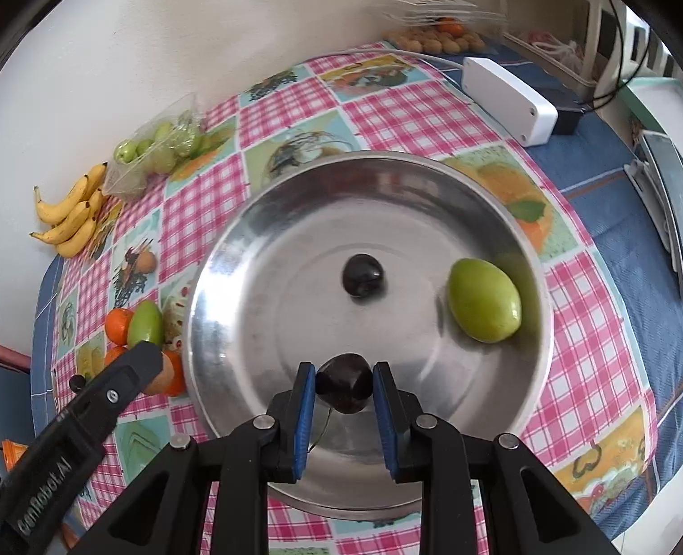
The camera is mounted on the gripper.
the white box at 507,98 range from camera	18cm
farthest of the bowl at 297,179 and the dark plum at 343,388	the bowl
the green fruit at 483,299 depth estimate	13cm
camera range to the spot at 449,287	15cm
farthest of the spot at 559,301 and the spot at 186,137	the spot at 186,137
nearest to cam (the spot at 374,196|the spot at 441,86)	the spot at 374,196
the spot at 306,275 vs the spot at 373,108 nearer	the spot at 306,275
